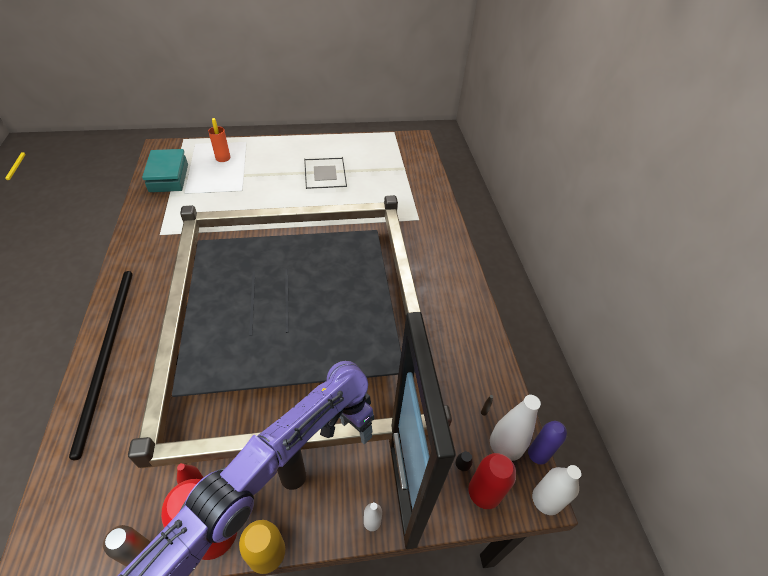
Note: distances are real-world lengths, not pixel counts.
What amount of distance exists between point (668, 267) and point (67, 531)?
6.461ft

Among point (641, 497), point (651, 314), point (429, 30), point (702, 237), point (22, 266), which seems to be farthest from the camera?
point (429, 30)

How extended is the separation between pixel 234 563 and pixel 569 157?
6.958 feet

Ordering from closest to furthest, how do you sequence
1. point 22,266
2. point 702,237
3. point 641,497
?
1. point 702,237
2. point 641,497
3. point 22,266

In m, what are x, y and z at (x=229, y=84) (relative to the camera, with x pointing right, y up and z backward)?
(-1.150, 1.515, -3.492)

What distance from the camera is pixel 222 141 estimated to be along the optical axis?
2074 millimetres

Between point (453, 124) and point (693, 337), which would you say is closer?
point (693, 337)

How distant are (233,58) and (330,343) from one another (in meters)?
2.82

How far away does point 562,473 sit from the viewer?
3.657 ft

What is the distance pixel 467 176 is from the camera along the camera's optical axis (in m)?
3.45

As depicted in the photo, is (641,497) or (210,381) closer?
(210,381)

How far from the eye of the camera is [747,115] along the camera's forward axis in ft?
4.33

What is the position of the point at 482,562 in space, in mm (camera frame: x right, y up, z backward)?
(375, -1045, -1785)

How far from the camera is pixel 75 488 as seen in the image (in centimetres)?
120.4

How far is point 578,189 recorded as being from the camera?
2.20 metres

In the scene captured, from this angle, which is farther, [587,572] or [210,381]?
[587,572]

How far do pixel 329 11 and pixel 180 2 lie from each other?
0.97 meters

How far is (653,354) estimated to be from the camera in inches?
69.85

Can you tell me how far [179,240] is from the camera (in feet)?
5.94

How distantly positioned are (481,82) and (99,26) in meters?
2.59

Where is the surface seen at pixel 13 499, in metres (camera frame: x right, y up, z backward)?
(-1.477, -0.843, -1.870)

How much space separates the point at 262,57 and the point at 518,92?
6.079 ft

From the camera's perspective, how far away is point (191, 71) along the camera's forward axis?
11.106ft
